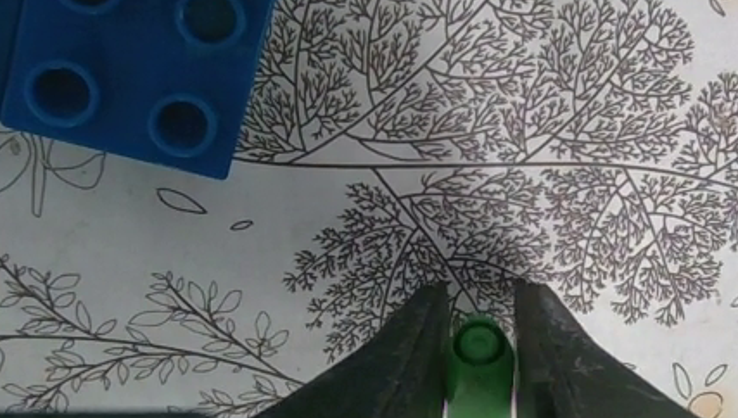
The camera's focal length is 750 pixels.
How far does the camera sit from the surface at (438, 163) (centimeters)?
Roughly 14.3 cm.
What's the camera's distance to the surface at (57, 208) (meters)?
Roughly 0.138 m.
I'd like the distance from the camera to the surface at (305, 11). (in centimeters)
Roughly 13.2 cm.
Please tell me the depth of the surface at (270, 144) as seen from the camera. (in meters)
Roughly 0.139 m.
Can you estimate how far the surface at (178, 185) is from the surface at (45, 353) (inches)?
Roughly 1.6 in.
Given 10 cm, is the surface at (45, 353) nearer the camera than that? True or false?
False.
